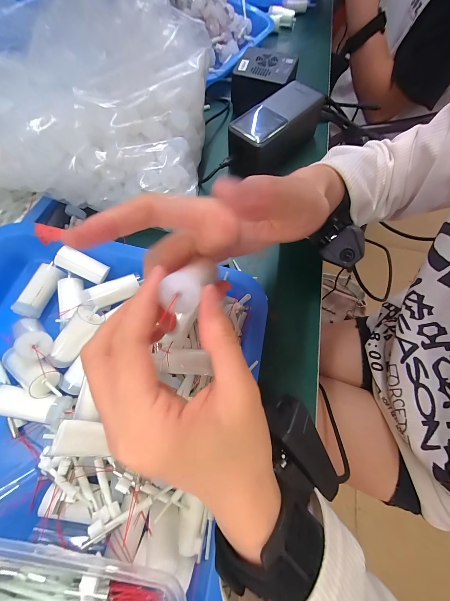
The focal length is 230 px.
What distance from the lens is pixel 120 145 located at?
0.226 m

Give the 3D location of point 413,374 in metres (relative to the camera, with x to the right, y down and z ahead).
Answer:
(0.235, 0.093, 0.278)

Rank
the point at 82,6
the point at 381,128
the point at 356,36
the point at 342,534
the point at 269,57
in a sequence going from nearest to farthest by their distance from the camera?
1. the point at 342,534
2. the point at 82,6
3. the point at 269,57
4. the point at 356,36
5. the point at 381,128

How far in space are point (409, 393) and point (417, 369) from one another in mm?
33

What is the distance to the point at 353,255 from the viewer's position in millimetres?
193

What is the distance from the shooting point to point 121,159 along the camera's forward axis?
0.230 metres

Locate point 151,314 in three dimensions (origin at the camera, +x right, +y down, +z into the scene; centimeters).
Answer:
(-3.3, 0.6, 10.6)

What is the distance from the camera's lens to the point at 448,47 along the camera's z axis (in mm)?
399

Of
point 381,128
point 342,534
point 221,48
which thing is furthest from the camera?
point 381,128

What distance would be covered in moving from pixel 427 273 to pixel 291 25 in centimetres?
55.1

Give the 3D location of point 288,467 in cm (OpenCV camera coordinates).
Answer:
(4.0, 10.4, 14.2)

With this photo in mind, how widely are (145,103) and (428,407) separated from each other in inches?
17.73

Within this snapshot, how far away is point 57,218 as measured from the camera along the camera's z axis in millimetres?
280

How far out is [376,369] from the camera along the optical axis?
348 mm

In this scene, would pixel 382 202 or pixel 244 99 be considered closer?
pixel 382 202

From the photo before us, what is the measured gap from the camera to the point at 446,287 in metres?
0.235

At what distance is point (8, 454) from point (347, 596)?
0.800 ft

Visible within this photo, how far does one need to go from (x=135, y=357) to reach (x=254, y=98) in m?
0.406

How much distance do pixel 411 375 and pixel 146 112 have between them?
42.2cm

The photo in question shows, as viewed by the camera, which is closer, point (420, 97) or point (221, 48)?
point (221, 48)

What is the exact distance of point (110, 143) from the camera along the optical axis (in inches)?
8.81

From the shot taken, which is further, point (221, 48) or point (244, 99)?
point (221, 48)

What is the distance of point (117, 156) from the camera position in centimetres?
22.8
